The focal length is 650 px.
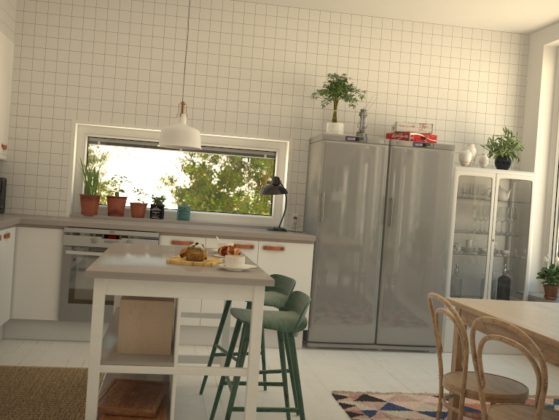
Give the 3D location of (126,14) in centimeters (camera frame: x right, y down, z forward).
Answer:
(-130, -166, 544)

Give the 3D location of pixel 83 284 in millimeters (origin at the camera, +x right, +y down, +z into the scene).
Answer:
(-1488, 561, 4885)

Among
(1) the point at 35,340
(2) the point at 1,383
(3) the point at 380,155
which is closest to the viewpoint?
(2) the point at 1,383

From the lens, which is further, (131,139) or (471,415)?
(131,139)

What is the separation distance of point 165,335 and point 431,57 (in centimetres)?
407

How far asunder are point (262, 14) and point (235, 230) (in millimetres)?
1952

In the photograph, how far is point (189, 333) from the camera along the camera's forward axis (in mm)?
5116

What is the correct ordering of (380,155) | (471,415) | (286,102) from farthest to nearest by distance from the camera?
(286,102), (380,155), (471,415)

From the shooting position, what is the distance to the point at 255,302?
2.81 meters

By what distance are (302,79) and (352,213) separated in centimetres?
131

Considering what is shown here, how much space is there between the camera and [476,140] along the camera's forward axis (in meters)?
6.01

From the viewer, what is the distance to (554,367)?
17.4ft

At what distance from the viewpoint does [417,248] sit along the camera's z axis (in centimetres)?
540

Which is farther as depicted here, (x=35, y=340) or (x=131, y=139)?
(x=131, y=139)

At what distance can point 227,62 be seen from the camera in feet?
18.4

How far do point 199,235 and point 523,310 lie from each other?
105 inches

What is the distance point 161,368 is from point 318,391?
64.6 inches

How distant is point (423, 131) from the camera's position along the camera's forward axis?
17.9ft

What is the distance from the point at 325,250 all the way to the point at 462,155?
4.75ft

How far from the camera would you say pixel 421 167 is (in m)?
5.38

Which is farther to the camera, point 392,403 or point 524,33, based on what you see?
point 524,33

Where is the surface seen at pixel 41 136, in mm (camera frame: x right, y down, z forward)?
(-1983, -611, 5354)

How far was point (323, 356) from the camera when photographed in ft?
16.6
